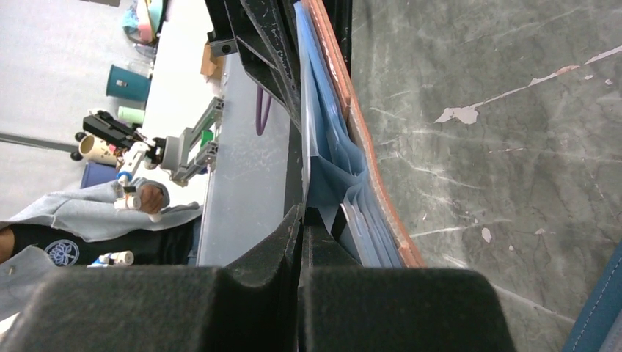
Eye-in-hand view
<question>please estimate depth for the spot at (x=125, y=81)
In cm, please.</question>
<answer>237.6</answer>
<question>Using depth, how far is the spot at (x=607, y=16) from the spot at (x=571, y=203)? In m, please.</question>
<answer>0.095</answer>
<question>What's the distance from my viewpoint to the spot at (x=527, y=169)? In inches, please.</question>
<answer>6.9</answer>
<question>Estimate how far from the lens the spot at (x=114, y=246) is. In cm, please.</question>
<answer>98.7</answer>
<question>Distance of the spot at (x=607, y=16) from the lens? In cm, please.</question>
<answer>15.7</answer>
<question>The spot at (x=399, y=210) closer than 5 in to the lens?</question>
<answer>no</answer>
